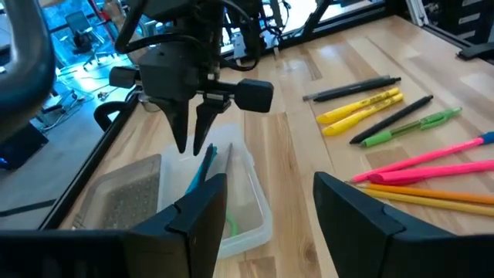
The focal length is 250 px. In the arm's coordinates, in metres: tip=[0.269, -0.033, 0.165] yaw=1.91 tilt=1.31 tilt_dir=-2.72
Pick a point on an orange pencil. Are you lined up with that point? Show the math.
Orange pencil: at (467, 197)
Spot straight below the gripper: below the picture
Gap right in the picture ≈ 0.165 m
Gap up in the picture ≈ 0.088 m
Picture right, in the arm's axes = (cos(yaw), sin(yaw)) = (cos(1.91), sin(1.91)) = (-0.333, 0.943)
Picture up, in the arm's axes = (-sin(yaw), cos(yaw)) = (-0.943, -0.333)
Move = gap right × picture right + gap up × picture up = 0.165 × (-0.333, 0.943) + 0.088 × (-0.943, -0.333) = (-0.138, 0.126) m
New position = tip + move = (0.269, -0.033) + (-0.138, 0.126) = (0.131, 0.093) m
Distance to move = √((-0.138)² + 0.126²) = 0.187 m
Lined up (within 0.02 m)? 0.187 ≥ 0.02, so no
